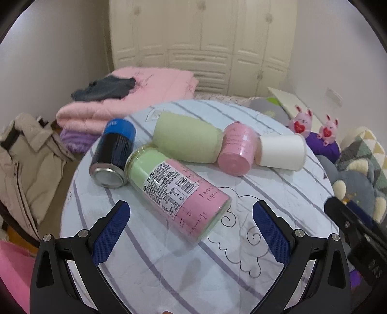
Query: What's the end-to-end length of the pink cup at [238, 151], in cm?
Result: ~8.8 cm.
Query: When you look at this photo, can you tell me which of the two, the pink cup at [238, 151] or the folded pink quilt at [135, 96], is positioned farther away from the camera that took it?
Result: The folded pink quilt.
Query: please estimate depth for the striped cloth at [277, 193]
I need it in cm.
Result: ~21.9 cm.
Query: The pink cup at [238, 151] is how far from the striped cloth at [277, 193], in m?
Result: ~0.105 m.
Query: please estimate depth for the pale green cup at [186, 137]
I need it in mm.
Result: ~223 mm.
